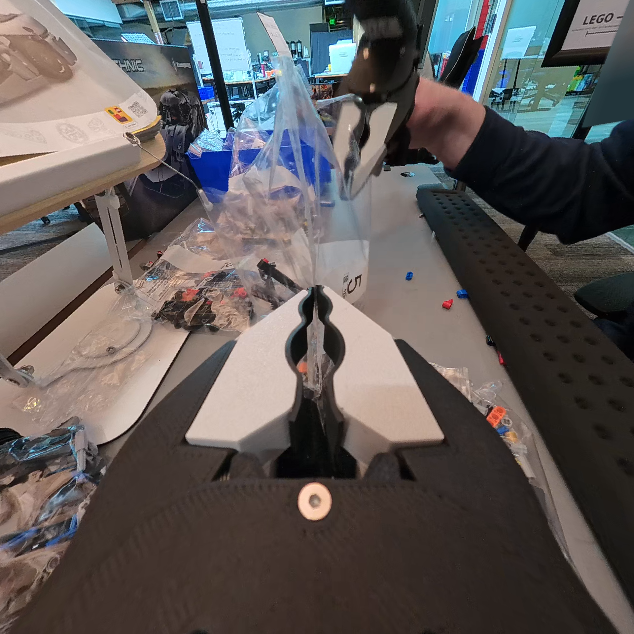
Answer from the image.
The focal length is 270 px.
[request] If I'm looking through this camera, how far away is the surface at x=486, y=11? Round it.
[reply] 354 centimetres
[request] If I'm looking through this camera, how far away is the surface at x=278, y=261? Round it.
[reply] 16 centimetres
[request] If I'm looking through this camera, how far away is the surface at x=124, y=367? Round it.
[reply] 27 centimetres
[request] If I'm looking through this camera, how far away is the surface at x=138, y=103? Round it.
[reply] 26 centimetres
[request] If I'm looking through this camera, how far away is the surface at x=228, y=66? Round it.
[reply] 447 centimetres
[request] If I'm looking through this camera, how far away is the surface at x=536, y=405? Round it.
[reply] 21 centimetres
